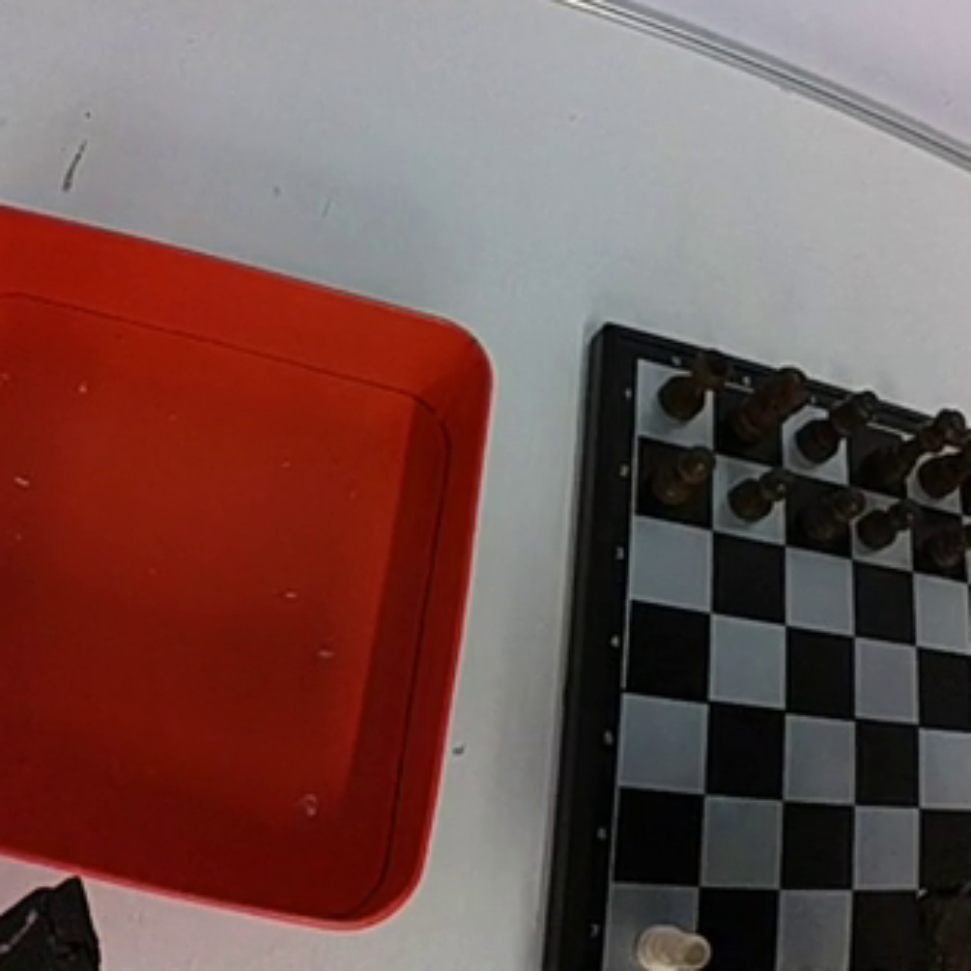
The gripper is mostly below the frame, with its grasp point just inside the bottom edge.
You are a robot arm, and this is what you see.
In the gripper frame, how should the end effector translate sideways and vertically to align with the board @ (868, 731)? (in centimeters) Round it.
The in-plane displacement from the gripper axis to the board @ (868, 731) amounts to 13 centimeters to the right and 15 centimeters down.
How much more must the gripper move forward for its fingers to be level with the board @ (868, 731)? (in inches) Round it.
The approach-axis offset between the TCP and the board @ (868, 731) is 8 inches.
